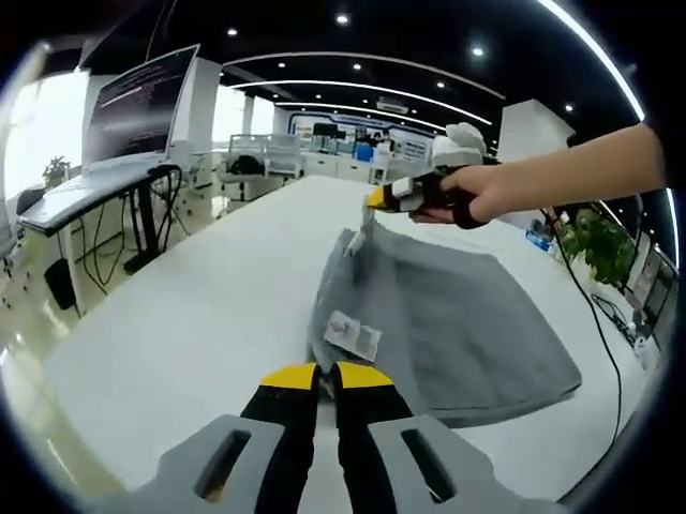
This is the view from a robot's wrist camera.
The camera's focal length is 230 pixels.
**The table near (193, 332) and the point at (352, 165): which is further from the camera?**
the point at (352, 165)

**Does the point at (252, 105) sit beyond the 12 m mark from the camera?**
no

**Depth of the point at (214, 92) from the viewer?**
3.0 m

